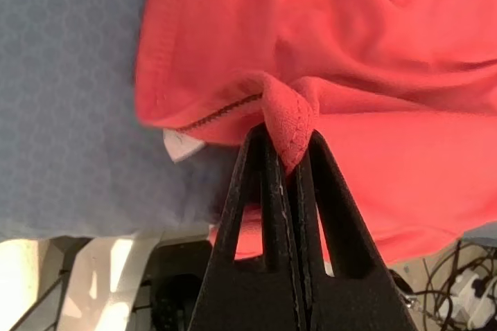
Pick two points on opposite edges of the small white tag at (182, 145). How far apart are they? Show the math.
Physical size ≈ 1.8 cm
Endpoints: (164, 145), (204, 145)
Size in pixels = 204 − 164 = 40 px
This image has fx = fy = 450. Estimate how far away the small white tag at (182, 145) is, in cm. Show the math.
Depth = focal length × physical size ÷ size in pixels = 450 × 1.8 ÷ 40 = 20.2 cm
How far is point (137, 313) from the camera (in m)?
0.617
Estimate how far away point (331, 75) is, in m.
0.216
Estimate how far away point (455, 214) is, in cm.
29.9
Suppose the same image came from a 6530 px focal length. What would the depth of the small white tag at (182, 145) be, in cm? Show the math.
Depth = focal length × physical size ÷ size in pixels = 6530 × 1.8 ÷ 40 = 293.9 cm
